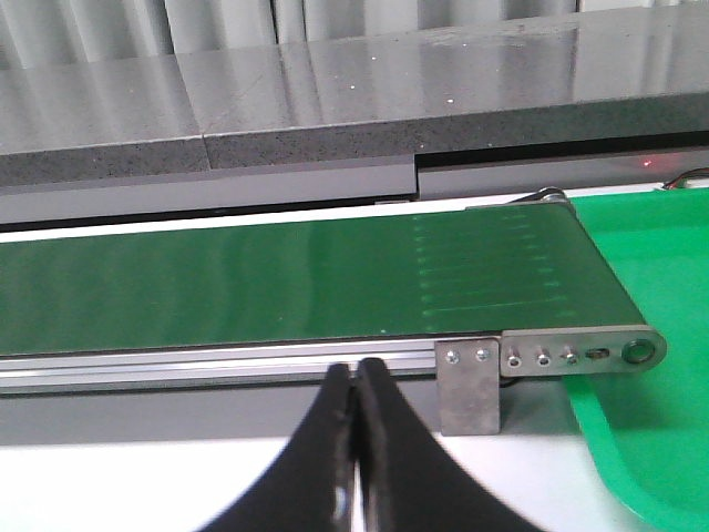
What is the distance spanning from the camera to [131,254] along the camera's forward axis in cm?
41.1

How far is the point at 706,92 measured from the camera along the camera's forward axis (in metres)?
0.521

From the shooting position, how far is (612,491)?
0.804ft

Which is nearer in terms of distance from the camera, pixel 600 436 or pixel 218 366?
pixel 600 436

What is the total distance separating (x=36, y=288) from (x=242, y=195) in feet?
0.901

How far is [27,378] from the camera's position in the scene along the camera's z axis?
0.318 meters

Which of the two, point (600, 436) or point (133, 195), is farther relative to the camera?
point (133, 195)

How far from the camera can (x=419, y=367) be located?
0.983ft

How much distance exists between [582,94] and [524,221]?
24.3 cm

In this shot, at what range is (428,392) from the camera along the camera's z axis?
347 mm

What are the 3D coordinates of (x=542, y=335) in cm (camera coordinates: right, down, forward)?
(9.8, 4.2, 28.1)

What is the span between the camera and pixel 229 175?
0.606 metres

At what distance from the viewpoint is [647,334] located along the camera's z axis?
0.276 metres

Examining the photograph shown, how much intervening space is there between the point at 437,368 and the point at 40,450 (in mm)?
255

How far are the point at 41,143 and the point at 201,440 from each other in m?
0.446

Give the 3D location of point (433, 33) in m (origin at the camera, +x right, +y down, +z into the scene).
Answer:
(0.151, -0.400, 1.002)

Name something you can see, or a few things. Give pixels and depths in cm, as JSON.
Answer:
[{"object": "green tray", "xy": [655, 277], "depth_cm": 43.0}, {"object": "green belt", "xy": [277, 287], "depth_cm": 34.8}]

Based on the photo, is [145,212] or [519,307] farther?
[145,212]
